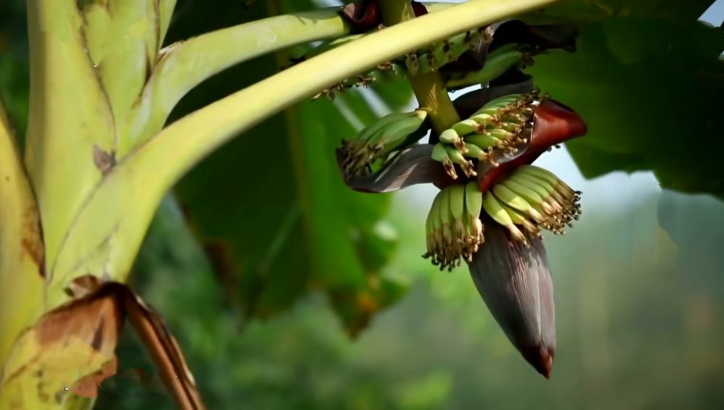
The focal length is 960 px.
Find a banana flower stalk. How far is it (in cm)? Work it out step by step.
Position in the image: (484, 177)
Edges: (461, 56), (542, 374)
Apparent size = sqrt((542 - 461)^2 + (374 - 56)^2) = 328 px
Real size: about 43.5 cm
Distance = focal length * real size / apparent size = 960 * 43.5 / 328 = 127.3 cm
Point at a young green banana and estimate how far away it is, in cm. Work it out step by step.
Position in the image: (501, 216)
Edges: (483, 195), (525, 243)
Apparent size = sqrt((525 - 483)^2 + (243 - 195)^2) = 64 px
Real size: about 8.3 cm
Distance = focal length * real size / apparent size = 960 * 8.3 / 64 = 124.5 cm
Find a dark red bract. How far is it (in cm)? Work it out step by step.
Position in the image: (541, 137)
Edges: (481, 188), (575, 111)
Apparent size = sqrt((575 - 481)^2 + (188 - 111)^2) = 122 px
Real size: about 16.0 cm
Distance = focal length * real size / apparent size = 960 * 16.0 / 122 = 125.9 cm
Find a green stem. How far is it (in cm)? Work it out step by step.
Position in the image: (218, 59)
Edges: (120, 133), (335, 7)
Apparent size = sqrt((335 - 120)^2 + (133 - 7)^2) = 249 px
Real size: about 27.9 cm
Distance = focal length * real size / apparent size = 960 * 27.9 / 249 = 107.6 cm
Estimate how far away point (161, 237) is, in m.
1.636
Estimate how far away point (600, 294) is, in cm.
165.4
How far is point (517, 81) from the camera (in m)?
1.339
